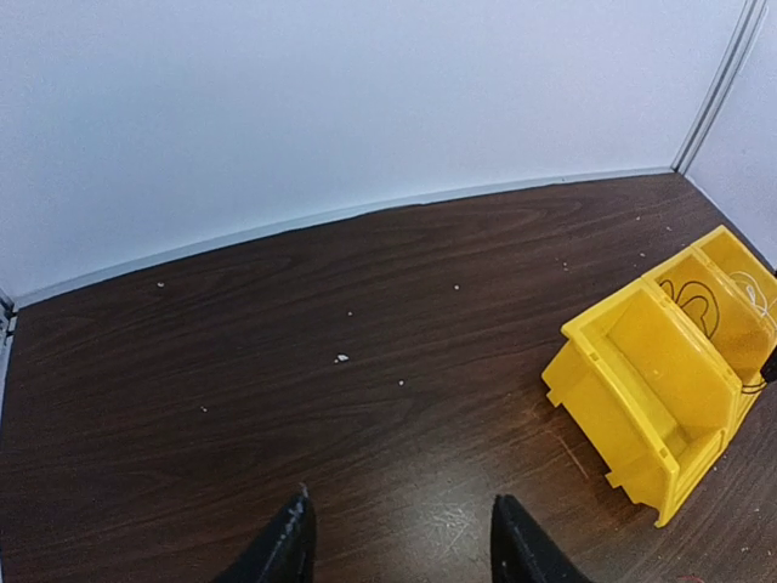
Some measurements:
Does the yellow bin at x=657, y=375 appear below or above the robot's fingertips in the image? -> Above.
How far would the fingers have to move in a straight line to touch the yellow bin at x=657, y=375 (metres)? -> 0.348 metres.
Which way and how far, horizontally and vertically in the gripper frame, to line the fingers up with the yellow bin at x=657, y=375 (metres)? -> 0.246 metres right, 0.115 metres down.
